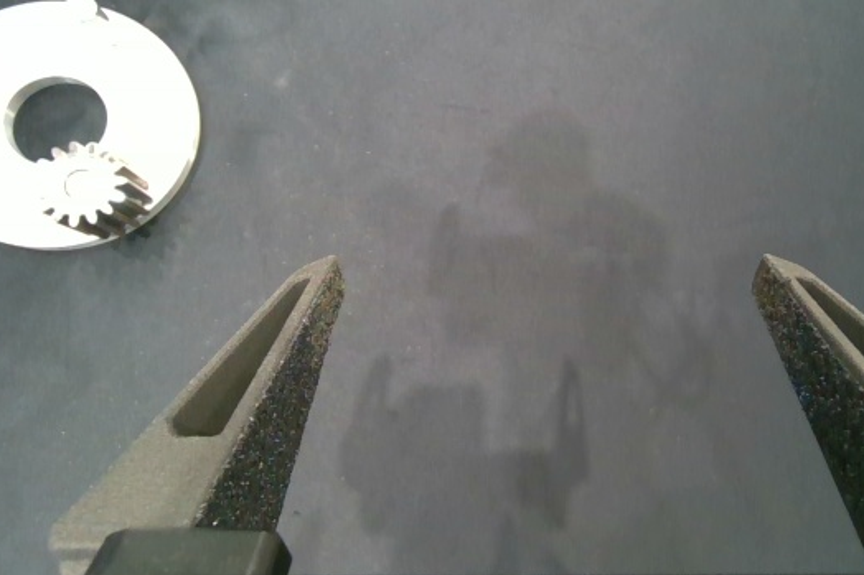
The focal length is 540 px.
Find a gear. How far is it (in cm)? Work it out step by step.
Location: (98, 200)
Opposite edges: (68, 225), (113, 156)
Size in pixels = sqrt((113 - 68)**2 + (225 - 156)**2) = 82 px
Physical size ~ 3.8 cm
Depth = focal length * physical size / size in pixels = 540 * 3.8 / 82 = 25.0 cm
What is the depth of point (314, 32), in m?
0.31
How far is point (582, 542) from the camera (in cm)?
28.4
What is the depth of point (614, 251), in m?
0.31
